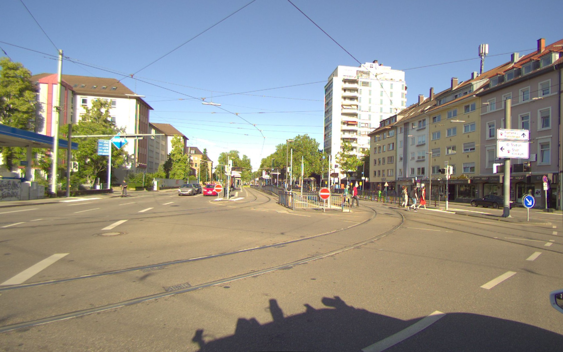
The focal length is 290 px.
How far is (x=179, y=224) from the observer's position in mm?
9183

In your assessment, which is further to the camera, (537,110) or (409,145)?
(409,145)

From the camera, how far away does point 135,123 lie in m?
57.3

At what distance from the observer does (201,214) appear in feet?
39.5

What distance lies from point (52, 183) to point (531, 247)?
30739 millimetres

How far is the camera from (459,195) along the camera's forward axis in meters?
42.6

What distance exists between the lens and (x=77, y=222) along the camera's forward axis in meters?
9.07

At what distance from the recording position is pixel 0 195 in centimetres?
1889

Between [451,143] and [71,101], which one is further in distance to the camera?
[71,101]

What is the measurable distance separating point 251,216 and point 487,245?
8.03 metres

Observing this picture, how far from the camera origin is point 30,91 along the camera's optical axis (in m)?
48.1

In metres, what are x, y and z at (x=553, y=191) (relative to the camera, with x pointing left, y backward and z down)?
(-28.03, -30.02, 1.29)

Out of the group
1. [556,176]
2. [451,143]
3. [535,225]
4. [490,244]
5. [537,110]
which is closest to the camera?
[490,244]

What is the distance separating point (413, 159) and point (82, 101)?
6418 centimetres

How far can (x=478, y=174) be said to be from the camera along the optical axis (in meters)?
37.9

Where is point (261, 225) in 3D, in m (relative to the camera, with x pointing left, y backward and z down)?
(0.72, -9.45, 1.49)

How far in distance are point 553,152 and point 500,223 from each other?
86.9 ft

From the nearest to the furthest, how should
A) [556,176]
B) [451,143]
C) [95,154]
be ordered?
[556,176]
[95,154]
[451,143]

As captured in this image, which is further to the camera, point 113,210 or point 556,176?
point 556,176

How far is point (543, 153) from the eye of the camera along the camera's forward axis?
31.4 m

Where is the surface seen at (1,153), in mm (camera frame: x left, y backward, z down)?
(47229, -48391, -3927)

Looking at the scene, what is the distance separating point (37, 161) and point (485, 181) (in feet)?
206

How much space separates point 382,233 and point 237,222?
4.72 metres
